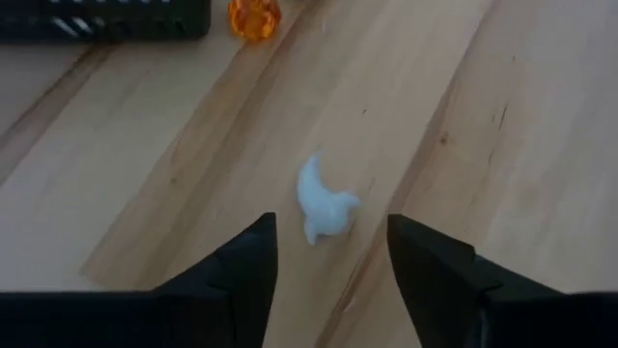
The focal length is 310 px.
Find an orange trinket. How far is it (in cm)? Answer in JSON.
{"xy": [254, 14], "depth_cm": 13.9}
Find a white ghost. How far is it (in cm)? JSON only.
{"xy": [326, 206], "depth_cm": 13.2}
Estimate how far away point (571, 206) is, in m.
0.150
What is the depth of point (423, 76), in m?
0.152
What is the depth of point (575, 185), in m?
0.153
